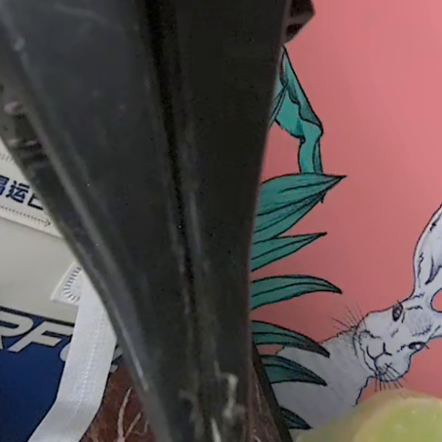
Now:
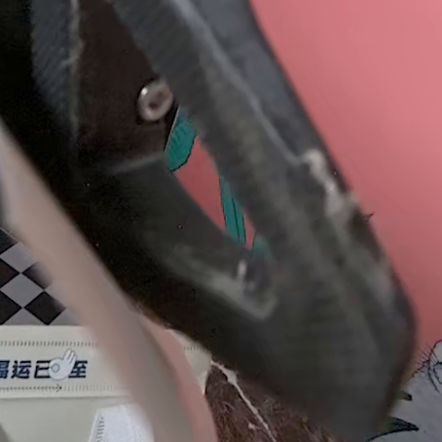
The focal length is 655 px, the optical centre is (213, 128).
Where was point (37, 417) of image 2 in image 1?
[17, 245]
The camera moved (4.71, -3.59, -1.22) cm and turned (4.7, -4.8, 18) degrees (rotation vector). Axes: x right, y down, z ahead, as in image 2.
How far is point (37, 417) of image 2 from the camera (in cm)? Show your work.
In image 1: (17, 245)
Lens distortion: small, but non-square pixels can throw off triangulation
Depth ≈ 34.7 cm
